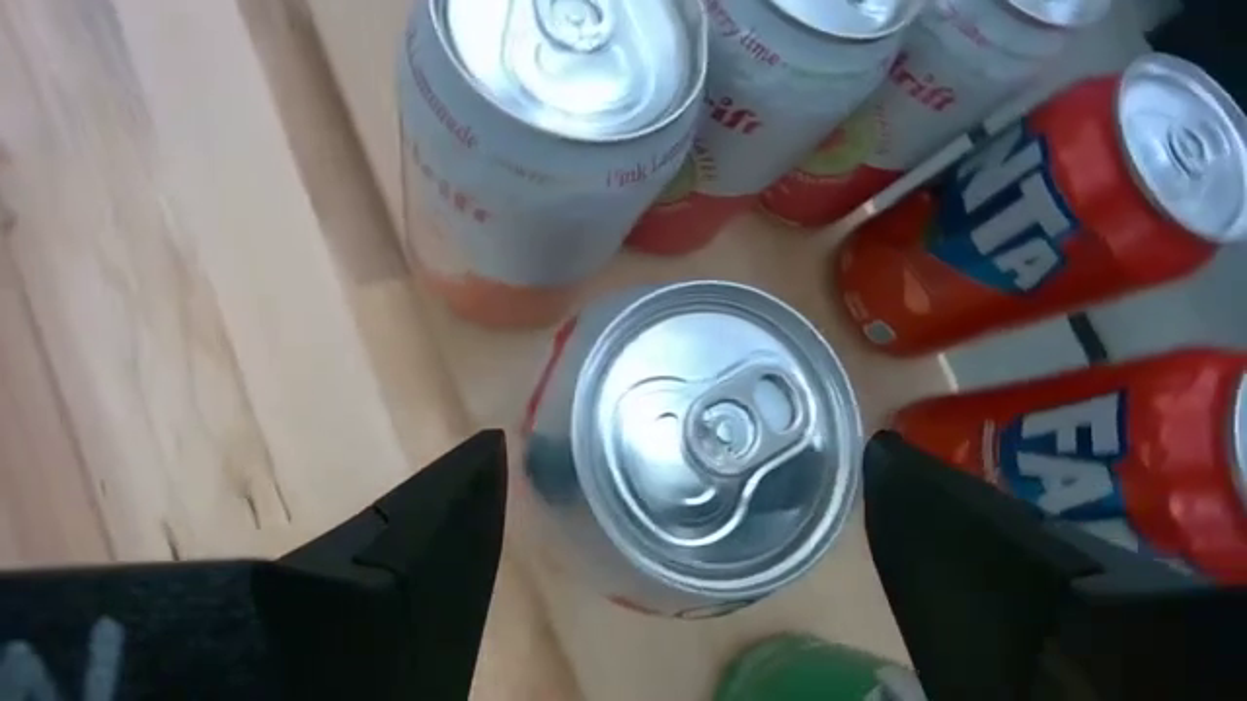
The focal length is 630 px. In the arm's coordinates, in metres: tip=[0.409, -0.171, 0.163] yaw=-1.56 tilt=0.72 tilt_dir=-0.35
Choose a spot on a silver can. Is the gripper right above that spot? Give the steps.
Silver can: at (712, 439)
Where the gripper would land: (688, 460)
Offset right in the image: about 0.002 m
Offset up in the image: about 0.002 m
Image right, in the arm's axes = (cos(yaw), sin(yaw)) = (cos(-1.56), sin(-1.56)) = (0.011, -1.000)
Image up, in the arm's axes = (-sin(yaw), cos(yaw)) = (1.000, 0.011)
Move = offset right * image right + offset up * image up = 0.002 * (0.011, -1.000) + 0.002 * (1.000, 0.011) = (0.002, -0.002) m
Goal = tip + move = (0.409, -0.171) + (0.002, -0.002) = (0.411, -0.173) m
Distance to move = sqrt(0.002^2 + (-0.002)^2) = 0.003 m
Lined up (within 0.02 m)? 0.003 < 0.02, so yes
